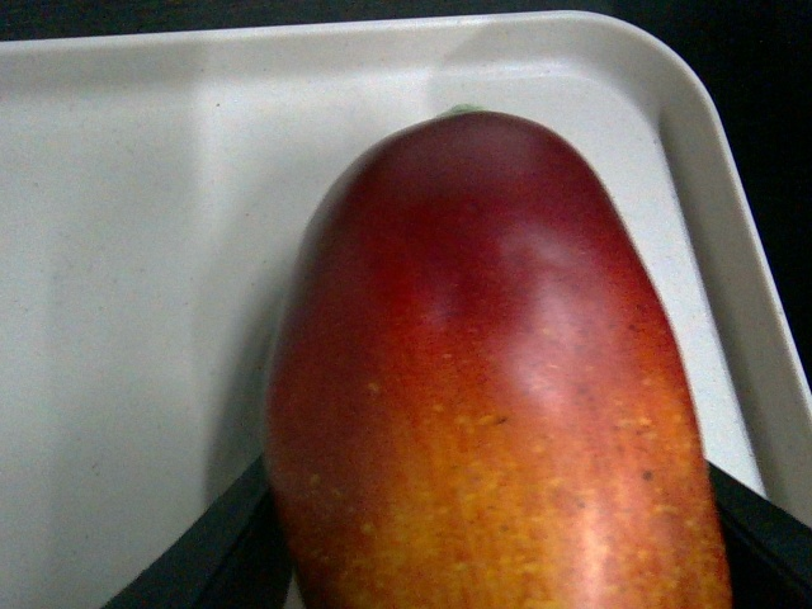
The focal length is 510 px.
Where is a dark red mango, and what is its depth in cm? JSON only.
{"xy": [484, 437], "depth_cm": 5.8}
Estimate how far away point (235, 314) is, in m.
0.110
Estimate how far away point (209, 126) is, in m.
0.119
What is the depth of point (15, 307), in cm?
10.6
